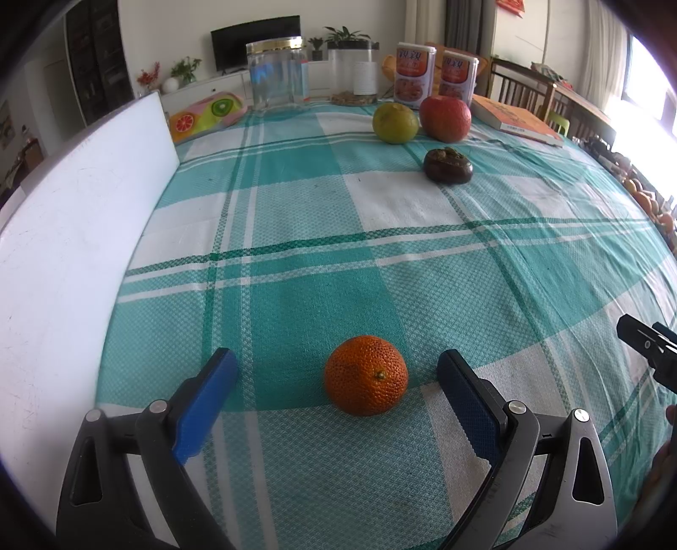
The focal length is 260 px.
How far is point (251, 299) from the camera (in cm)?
13.6
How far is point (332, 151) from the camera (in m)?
0.239
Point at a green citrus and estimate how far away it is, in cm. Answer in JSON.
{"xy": [394, 123], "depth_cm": 22.8}
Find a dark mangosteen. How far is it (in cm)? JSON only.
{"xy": [447, 165], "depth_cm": 18.9}
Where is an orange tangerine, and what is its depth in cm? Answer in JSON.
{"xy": [366, 375], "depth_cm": 8.6}
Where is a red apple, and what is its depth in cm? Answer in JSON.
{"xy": [445, 117], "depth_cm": 23.6}
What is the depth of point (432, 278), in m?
0.141
